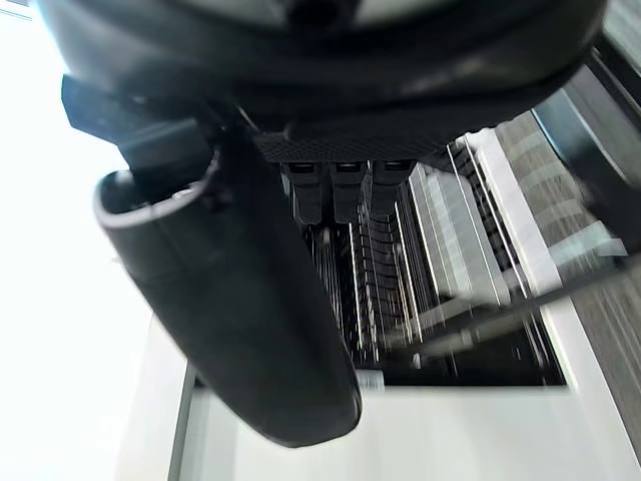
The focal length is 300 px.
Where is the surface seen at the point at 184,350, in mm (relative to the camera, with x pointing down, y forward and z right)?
(20, 58, -27)

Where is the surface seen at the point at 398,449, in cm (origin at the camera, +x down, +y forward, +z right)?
(22.9, 33.8, 8.3)

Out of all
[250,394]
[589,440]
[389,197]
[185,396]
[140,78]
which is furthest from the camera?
[589,440]

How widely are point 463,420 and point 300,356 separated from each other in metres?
0.426

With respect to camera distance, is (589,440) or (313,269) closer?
(313,269)

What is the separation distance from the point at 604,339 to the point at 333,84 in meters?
0.778

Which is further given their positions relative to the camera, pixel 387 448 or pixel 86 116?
pixel 387 448

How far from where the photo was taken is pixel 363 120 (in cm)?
5.4

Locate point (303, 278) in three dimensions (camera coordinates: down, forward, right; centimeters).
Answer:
(0.7, 6.1, -0.4)

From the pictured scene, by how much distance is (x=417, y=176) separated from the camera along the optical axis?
61.6 cm

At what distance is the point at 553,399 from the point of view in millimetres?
472

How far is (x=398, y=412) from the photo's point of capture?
359 mm

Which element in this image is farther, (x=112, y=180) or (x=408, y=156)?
(x=408, y=156)

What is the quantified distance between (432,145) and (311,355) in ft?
0.186

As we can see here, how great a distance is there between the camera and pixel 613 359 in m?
0.550

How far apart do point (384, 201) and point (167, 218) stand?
11.9cm

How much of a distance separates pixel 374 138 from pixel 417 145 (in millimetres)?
12

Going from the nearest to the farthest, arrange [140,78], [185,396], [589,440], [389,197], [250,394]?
[140,78], [250,394], [389,197], [185,396], [589,440]

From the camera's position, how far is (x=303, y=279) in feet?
0.201

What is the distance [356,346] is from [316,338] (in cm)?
34.2

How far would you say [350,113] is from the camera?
0.169 feet

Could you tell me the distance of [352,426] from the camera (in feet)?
0.276

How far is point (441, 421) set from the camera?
0.375 meters
